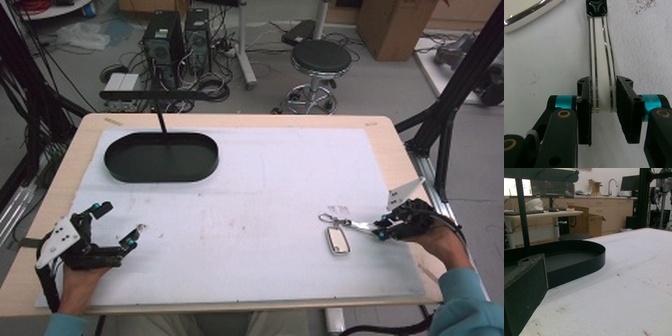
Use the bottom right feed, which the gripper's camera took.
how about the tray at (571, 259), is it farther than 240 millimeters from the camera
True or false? True.
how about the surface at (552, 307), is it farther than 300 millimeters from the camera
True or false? False.
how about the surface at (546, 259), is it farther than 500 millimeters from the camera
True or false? False.
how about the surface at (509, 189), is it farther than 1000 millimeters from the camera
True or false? True.
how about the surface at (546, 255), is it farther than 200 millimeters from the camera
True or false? True.
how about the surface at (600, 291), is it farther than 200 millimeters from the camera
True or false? True.
